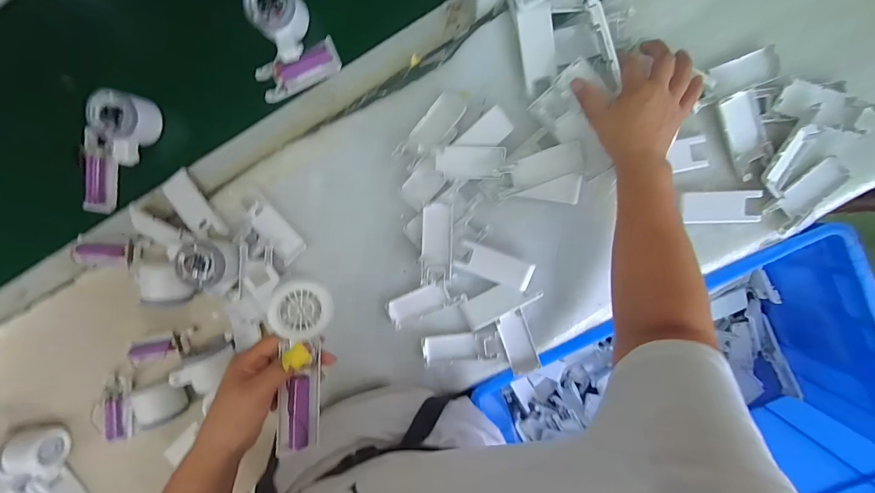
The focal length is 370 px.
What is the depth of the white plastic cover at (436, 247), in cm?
47.9
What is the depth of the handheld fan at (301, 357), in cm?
35.6
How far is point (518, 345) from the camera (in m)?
0.492
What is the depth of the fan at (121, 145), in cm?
49.3
